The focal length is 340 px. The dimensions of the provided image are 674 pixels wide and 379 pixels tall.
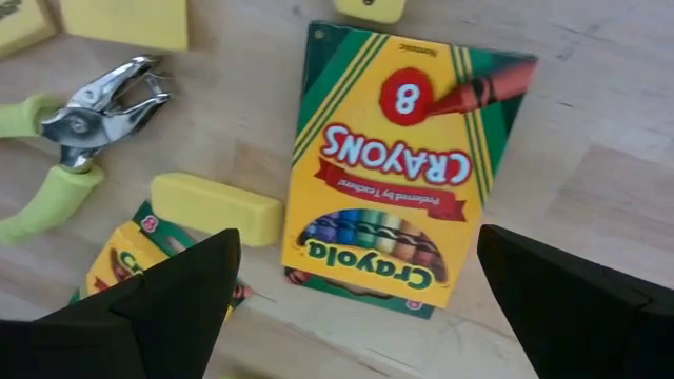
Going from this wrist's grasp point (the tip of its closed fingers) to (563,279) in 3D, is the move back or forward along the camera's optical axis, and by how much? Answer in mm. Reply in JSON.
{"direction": "back", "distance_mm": 36}

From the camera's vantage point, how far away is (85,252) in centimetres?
19.5

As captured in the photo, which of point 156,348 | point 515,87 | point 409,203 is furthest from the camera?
point 409,203

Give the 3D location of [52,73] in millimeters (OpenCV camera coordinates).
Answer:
(-126, -51, 151)

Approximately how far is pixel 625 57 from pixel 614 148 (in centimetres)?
2.8

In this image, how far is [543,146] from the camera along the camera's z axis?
0.115 m

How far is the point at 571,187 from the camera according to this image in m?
0.118

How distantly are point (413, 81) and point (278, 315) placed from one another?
0.133 m

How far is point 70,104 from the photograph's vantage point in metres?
0.139

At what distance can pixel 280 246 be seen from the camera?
15.9 centimetres

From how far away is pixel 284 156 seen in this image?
0.140m

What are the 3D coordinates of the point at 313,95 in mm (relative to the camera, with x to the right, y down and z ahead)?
(-7, -31, 117)

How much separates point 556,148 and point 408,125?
0.051m

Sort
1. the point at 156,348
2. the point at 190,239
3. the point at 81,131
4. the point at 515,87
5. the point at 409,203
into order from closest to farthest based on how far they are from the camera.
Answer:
the point at 156,348 → the point at 515,87 → the point at 409,203 → the point at 81,131 → the point at 190,239

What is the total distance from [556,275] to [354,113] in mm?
73

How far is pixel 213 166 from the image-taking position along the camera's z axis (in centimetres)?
15.0

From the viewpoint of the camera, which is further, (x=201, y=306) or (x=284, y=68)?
(x=284, y=68)

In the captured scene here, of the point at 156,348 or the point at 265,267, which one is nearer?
the point at 156,348

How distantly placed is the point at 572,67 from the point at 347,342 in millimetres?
150

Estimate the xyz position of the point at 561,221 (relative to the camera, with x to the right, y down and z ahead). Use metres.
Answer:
(0.082, 0.012, 0.124)

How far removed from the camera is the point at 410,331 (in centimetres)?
16.0

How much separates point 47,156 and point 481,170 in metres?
0.203

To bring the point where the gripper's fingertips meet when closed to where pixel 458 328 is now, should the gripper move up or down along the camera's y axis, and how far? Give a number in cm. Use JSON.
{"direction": "down", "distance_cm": 4.5}

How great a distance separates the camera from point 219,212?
0.147 metres

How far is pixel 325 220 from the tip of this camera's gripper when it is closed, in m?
0.028

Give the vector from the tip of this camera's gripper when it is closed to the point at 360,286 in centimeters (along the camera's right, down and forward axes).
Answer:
(0.1, 2.7, 4.7)

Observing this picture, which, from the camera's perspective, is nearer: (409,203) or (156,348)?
(156,348)
